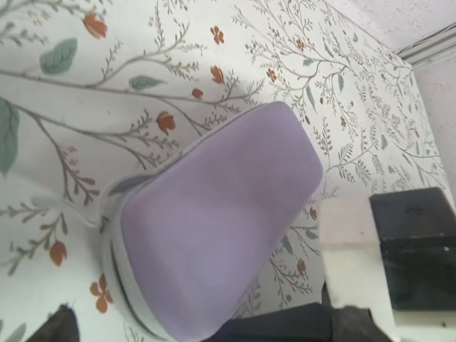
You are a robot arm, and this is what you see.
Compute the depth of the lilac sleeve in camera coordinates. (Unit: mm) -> 162
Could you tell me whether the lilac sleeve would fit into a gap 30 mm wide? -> no
